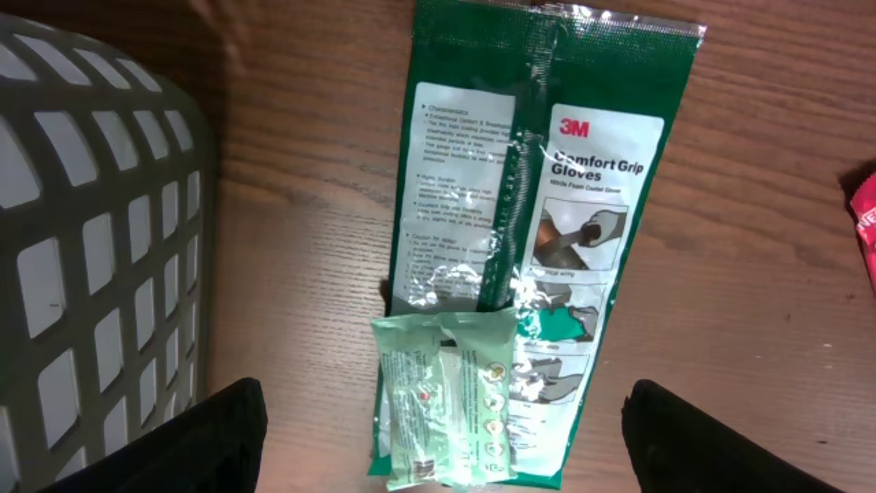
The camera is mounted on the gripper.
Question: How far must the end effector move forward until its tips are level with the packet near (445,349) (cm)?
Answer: 12.8 cm

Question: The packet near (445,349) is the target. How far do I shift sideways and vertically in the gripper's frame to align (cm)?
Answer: right by 0.3 cm and down by 9.0 cm

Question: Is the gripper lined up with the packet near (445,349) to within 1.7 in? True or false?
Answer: false

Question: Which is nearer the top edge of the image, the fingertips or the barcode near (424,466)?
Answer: the fingertips

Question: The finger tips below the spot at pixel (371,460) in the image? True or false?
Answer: false

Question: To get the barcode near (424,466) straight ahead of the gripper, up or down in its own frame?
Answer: down

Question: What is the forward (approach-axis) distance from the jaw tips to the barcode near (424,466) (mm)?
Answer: 118 mm

